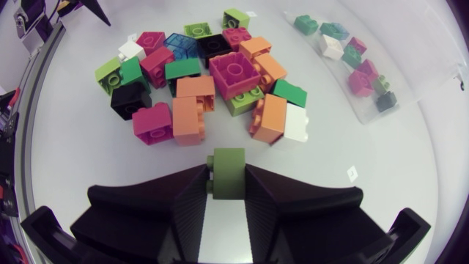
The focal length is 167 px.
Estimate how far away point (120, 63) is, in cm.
13.8
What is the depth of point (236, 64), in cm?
13.5
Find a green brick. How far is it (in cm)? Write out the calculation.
Pixel: (228, 163)
Edges: (225, 148), (225, 200)
Span in pixels = 200 - 148 = 52 px
Physical span ≈ 3.1 cm
Depth = focal length · physical span / span in pixels = 167 · 3.1 / 52 = 10.0 cm
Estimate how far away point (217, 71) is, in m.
0.13
